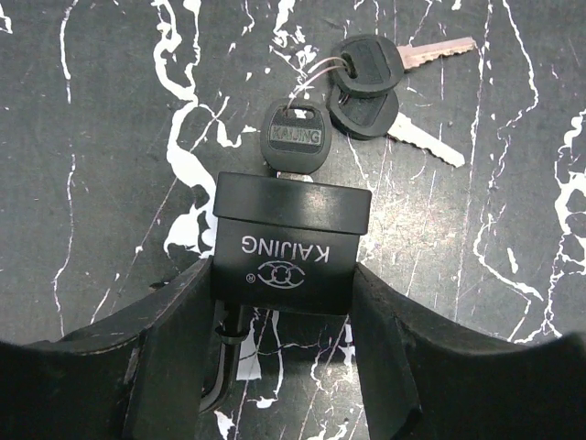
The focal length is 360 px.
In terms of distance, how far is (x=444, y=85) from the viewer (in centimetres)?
15.3

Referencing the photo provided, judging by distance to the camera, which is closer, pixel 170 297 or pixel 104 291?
pixel 170 297

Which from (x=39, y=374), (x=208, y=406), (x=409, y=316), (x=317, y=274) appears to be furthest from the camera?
(x=208, y=406)

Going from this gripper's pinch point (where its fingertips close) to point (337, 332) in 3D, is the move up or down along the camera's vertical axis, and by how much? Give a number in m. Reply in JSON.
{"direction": "down", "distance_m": 0.029}

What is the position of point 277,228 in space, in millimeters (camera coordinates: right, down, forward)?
(-3, 2, 127)

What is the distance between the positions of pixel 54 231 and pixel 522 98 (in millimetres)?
211

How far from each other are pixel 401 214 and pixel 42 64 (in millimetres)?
168

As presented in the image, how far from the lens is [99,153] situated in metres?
0.15

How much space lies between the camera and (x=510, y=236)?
0.506 ft

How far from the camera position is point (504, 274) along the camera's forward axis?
15.5 cm

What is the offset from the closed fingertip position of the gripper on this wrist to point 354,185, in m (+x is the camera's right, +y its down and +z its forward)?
(0.031, -0.035, 0.005)

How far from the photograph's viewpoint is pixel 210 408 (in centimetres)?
15.3

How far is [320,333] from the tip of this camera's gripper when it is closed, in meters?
0.03

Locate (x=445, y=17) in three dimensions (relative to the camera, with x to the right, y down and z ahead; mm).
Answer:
(68, -88, 152)

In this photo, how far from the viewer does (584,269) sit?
15.4 cm

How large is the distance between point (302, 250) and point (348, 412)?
0.08 metres

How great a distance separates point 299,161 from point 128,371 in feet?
0.31

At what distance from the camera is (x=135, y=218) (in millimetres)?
155

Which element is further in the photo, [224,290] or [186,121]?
[186,121]

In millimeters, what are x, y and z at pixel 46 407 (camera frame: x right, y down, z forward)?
(-34, 26, 50)

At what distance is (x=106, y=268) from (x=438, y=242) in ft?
0.47

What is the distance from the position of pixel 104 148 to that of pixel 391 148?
123mm

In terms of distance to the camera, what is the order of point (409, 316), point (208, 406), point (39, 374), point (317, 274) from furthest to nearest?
point (208, 406)
point (317, 274)
point (409, 316)
point (39, 374)

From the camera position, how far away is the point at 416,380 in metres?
0.07

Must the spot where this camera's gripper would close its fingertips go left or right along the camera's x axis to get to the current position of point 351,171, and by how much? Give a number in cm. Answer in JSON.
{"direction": "right", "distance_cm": 3.0}

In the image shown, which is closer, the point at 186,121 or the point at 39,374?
the point at 39,374

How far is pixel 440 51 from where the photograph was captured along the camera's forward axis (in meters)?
0.15
